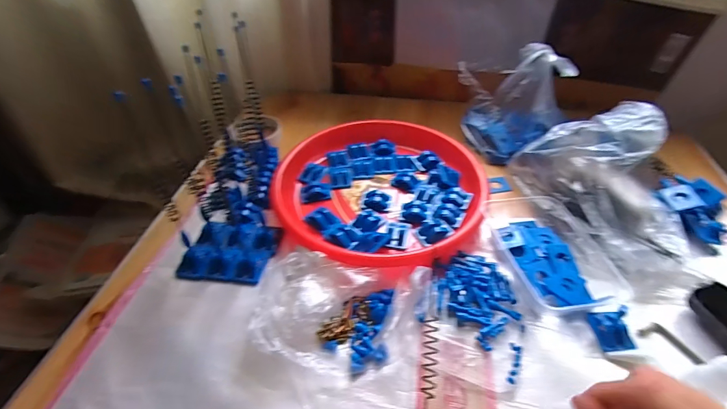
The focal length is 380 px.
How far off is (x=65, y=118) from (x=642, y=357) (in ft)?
3.935

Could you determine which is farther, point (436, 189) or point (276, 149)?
point (276, 149)

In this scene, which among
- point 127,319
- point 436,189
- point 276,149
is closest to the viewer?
point 127,319

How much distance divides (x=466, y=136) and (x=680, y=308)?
377mm

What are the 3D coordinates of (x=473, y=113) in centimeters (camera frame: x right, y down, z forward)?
(19.6, -16.1, 65.7)

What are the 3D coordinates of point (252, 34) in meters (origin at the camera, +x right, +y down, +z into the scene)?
(-0.212, -0.329, 0.732)

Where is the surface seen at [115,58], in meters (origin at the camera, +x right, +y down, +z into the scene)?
(-0.563, -0.335, 0.882)

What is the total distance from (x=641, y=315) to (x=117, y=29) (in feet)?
3.571

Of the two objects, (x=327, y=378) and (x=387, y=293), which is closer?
(x=327, y=378)

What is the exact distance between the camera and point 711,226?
47.6 centimetres

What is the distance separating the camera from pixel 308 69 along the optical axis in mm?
788

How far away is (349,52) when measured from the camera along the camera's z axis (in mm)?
782

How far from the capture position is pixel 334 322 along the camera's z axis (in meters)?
0.408

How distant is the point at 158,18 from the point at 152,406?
0.678 m

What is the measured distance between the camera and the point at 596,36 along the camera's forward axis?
2.183 feet

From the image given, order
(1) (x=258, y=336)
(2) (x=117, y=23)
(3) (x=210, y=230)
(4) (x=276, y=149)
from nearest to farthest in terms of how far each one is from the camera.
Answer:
(1) (x=258, y=336) → (3) (x=210, y=230) → (4) (x=276, y=149) → (2) (x=117, y=23)

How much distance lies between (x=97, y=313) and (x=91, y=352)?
2.00 inches

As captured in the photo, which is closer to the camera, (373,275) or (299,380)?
(299,380)

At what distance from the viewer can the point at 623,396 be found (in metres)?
0.195

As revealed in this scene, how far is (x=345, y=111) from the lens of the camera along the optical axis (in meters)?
0.778

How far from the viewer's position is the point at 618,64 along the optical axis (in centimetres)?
68.1

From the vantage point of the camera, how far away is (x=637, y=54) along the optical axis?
655 millimetres

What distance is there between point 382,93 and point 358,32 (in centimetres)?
13.5
